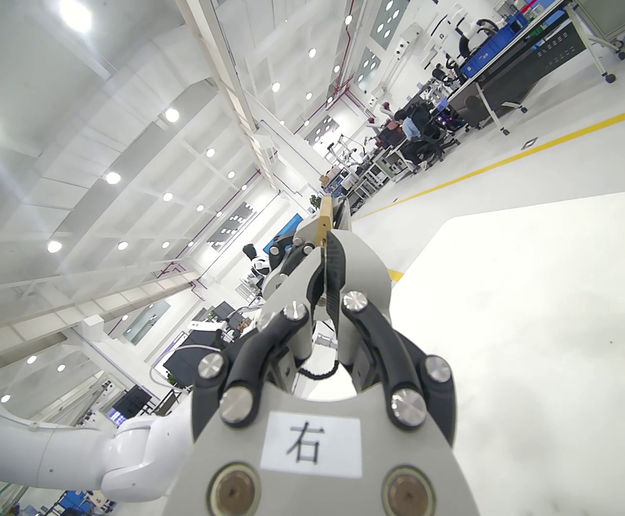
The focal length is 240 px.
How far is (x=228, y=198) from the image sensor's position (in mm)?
7244

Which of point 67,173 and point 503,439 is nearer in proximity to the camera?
point 503,439

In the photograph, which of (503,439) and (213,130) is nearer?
(503,439)

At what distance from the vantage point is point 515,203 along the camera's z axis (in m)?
1.696

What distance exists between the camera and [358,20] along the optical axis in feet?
18.529

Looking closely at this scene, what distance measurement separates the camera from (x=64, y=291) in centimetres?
451.2

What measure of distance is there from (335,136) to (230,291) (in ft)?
18.772

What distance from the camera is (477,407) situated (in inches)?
9.85

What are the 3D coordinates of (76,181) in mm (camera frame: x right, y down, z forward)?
(-3909, -1008, 3539)

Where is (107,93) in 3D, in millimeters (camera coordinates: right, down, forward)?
(-2873, -2057, 2965)

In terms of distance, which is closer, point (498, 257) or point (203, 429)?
point (203, 429)

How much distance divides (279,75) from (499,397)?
6713 mm

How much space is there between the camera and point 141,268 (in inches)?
246.57

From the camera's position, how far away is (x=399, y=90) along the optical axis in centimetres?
632.6

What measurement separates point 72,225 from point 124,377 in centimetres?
343.5

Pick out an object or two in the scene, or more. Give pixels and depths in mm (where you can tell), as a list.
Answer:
- brass lock (324, 217)
- key (322, 257): 137 mm

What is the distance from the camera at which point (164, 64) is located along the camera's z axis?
3.322 meters

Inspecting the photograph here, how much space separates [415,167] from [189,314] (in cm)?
734.0
